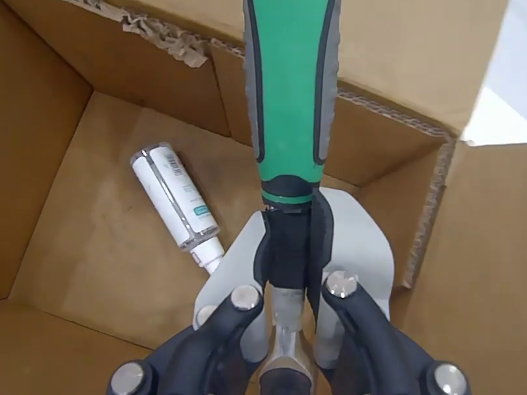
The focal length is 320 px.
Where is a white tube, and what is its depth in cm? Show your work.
Pixel: (172, 192)
Endpoints: (162, 219), (201, 196)
Span in the image = √((201 − 162)² + (219 − 196)²) = 45 px
Physical span ≈ 3.8 cm
Distance from the camera = focal length × physical span / span in the image = 320 × 3.8 / 45 = 27.0 cm
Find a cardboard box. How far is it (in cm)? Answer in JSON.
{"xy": [85, 32], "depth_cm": 20.1}
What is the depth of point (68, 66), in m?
0.27
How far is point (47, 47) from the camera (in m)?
0.24
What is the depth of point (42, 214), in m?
0.29
